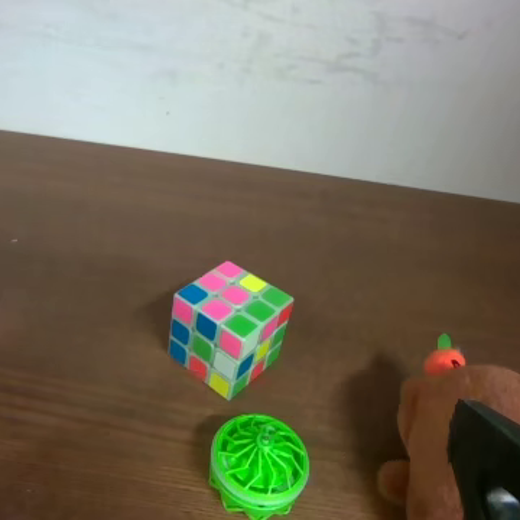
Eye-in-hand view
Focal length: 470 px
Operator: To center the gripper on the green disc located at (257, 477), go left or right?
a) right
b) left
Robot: a) right
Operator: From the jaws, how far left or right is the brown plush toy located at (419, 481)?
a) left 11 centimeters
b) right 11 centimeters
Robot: b) right 11 centimeters
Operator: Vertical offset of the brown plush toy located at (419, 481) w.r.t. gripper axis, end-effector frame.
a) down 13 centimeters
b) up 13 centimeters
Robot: a) down 13 centimeters
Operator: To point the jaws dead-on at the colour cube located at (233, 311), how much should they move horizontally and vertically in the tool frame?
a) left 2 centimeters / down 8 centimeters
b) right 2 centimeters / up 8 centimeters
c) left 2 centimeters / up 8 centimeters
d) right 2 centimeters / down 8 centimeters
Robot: d) right 2 centimeters / down 8 centimeters
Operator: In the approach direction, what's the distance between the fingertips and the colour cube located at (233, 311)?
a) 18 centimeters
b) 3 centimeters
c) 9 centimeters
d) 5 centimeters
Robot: a) 18 centimeters
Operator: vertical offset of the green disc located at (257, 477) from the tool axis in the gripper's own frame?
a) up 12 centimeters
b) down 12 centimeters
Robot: b) down 12 centimeters
